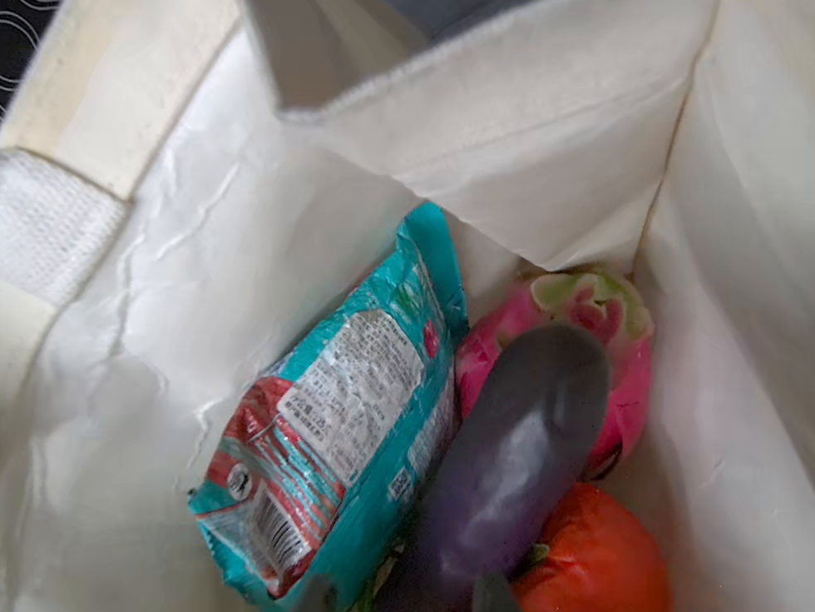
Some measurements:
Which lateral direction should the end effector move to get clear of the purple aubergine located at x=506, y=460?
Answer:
left
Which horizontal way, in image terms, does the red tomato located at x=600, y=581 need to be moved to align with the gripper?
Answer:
left
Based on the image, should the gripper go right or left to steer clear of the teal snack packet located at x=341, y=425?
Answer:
right
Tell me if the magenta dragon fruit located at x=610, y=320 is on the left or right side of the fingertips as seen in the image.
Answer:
right
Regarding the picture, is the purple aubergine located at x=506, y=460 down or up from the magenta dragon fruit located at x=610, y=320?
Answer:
down
